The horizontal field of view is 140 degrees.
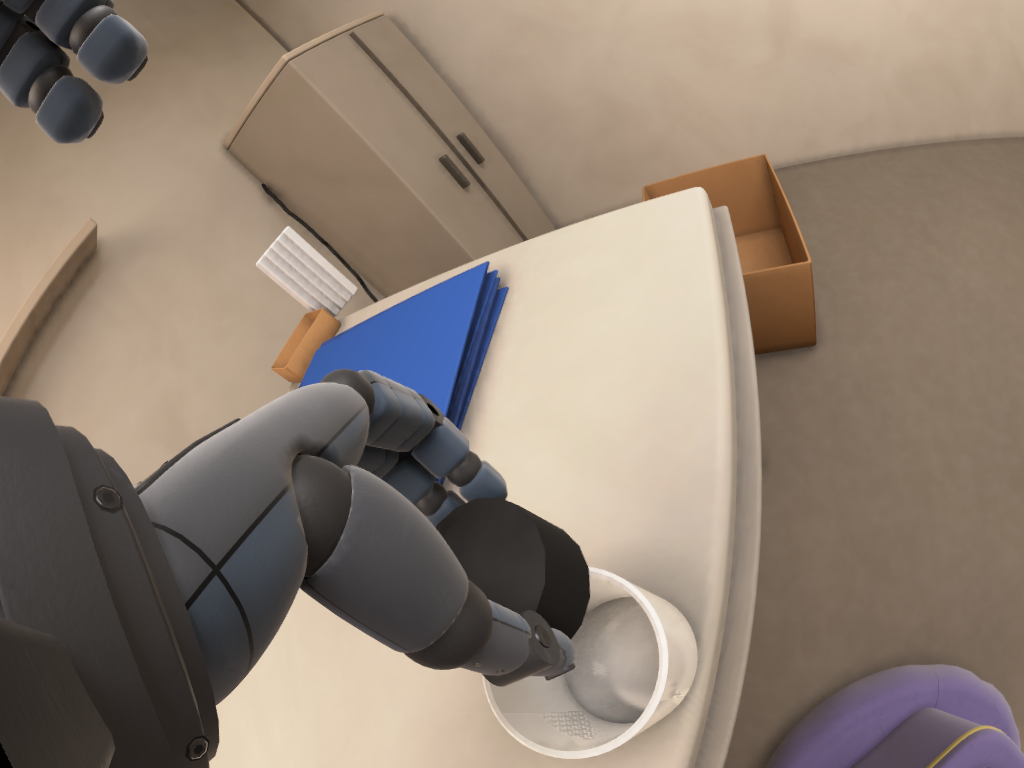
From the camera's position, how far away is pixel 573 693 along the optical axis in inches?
8.84

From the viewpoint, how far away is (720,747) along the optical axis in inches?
7.15

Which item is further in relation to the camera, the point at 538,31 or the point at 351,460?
the point at 538,31

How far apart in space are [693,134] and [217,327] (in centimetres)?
193.3

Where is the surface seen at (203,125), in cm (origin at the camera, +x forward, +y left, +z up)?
(104.2, 114.1, 95.6)

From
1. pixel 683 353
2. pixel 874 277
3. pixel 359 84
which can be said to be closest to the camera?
pixel 683 353

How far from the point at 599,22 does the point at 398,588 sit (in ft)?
5.755

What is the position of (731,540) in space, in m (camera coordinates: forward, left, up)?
(0.253, -0.154, -0.110)

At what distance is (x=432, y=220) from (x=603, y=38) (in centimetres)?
97.3

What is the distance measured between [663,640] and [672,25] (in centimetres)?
174.6

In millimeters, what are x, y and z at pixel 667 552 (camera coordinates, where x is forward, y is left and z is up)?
(255, -105, -114)

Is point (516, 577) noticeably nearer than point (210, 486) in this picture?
No

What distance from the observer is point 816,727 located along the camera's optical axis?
41.3 cm

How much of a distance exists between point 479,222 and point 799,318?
44.24 inches

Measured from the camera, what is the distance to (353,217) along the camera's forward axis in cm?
135.6

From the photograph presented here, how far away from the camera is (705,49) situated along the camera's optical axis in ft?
3.555

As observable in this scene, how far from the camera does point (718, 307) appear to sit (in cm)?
34.2

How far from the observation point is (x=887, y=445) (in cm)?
71.3

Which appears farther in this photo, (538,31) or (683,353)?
(538,31)

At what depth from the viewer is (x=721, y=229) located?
17.43 inches

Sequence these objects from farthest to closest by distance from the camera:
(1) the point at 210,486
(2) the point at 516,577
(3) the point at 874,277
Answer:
(3) the point at 874,277, (2) the point at 516,577, (1) the point at 210,486

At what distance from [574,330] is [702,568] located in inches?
10.61

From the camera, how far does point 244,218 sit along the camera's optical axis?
3.978 ft
